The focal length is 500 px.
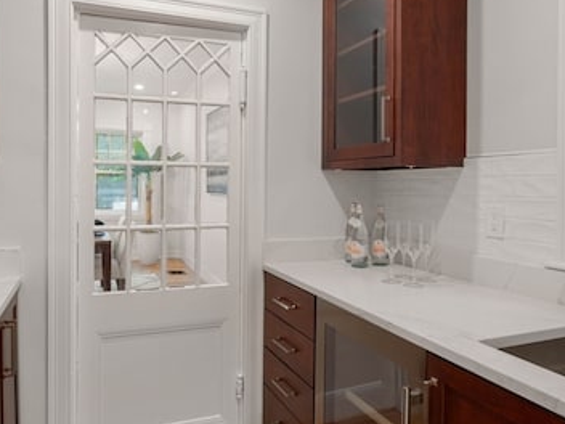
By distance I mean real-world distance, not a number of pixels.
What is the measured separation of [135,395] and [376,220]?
1374 mm

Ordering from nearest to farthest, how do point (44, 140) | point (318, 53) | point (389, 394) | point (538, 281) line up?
point (389, 394) < point (538, 281) < point (44, 140) < point (318, 53)

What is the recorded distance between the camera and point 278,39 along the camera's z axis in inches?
93.8

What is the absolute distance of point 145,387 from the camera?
89.8 inches

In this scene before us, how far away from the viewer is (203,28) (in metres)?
2.28

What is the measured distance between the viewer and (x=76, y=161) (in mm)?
2097

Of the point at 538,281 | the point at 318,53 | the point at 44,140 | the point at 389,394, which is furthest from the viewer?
the point at 318,53

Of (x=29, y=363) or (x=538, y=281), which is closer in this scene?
(x=538, y=281)

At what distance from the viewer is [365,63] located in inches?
84.9

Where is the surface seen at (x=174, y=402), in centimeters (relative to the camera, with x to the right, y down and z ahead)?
(-50, 87, 233)

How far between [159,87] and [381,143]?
1020 millimetres

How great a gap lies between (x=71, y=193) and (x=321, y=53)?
1349 millimetres

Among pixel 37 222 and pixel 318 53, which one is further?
pixel 318 53

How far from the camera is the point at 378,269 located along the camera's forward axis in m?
2.27

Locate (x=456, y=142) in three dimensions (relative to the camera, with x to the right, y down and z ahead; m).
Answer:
(0.71, -0.29, 2.01)

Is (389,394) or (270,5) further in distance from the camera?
(270,5)

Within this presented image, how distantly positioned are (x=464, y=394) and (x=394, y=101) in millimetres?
1152

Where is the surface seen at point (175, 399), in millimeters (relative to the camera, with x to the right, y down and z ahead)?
(-490, 854, 2335)

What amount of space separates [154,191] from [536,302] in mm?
1592

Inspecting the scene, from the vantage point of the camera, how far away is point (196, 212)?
234 centimetres

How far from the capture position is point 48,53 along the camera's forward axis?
78.4 inches

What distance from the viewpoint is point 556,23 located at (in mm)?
1631

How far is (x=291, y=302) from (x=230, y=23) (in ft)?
4.24
